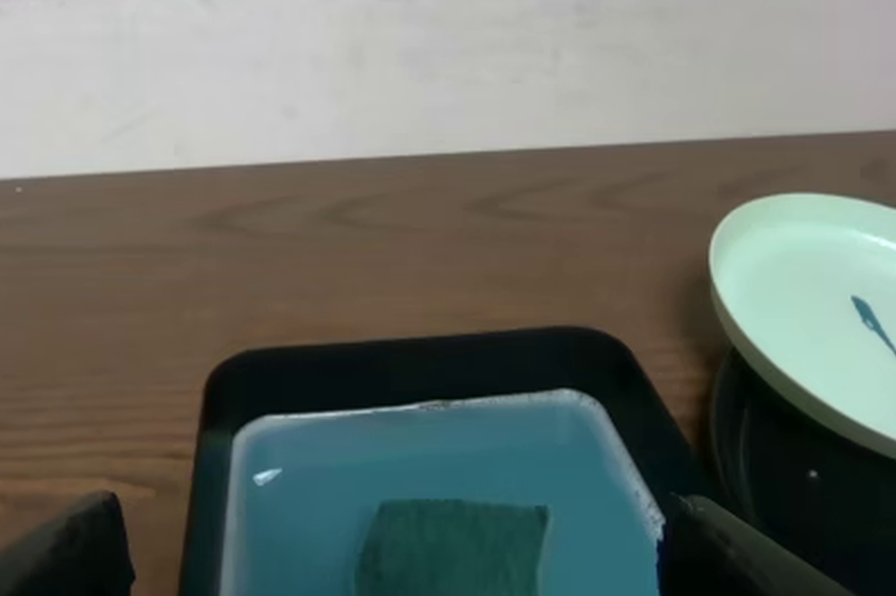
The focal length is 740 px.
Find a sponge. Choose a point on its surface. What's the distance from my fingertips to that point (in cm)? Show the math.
Where the fingertips would meet: pixel (389, 534), depth ≈ 9.5 cm
Sponge: pixel (448, 579), depth ≈ 24.5 cm
Forward = object depth − fingertip depth = 24.5 − 9.5 = 15.0 cm
Right of the fingertips ≈ 1.8 cm
Down from the fingertips ≈ 6.8 cm
Total distance = √(forward² + right² + down²) = √(15.0² + 1.8² + 6.8²) = 16.6 cm
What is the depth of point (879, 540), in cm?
28.7
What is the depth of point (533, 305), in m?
0.436
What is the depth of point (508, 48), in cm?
59.3
